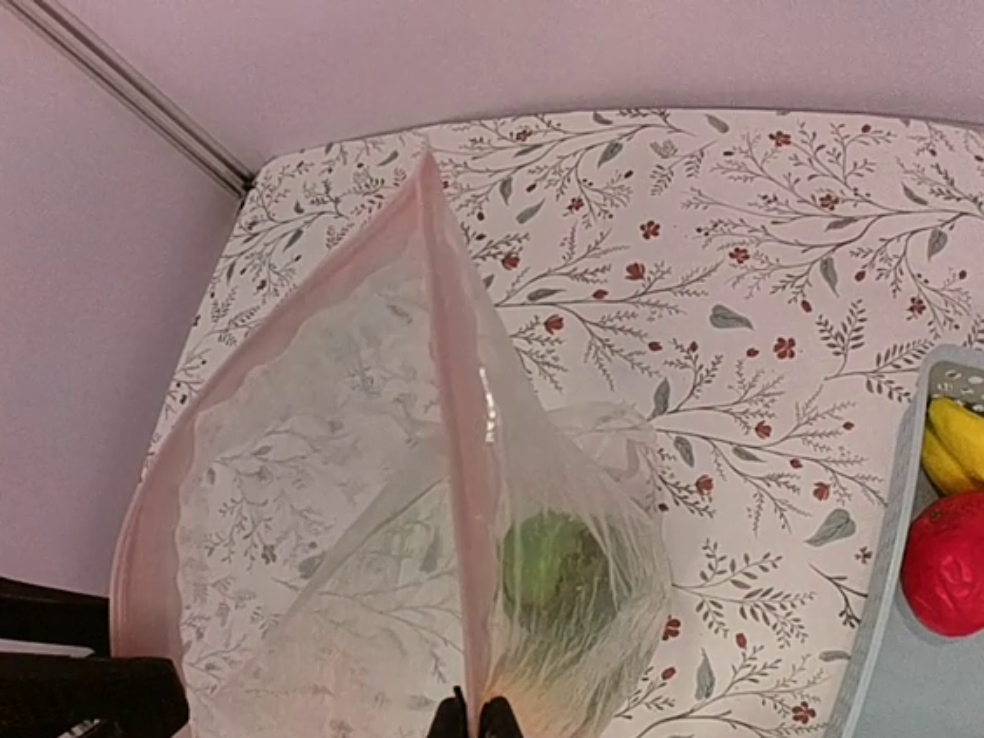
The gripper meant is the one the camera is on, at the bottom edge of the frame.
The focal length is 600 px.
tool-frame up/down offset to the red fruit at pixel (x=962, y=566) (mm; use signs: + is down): 73
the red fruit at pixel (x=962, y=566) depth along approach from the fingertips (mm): 102
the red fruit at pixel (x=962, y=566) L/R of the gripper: right
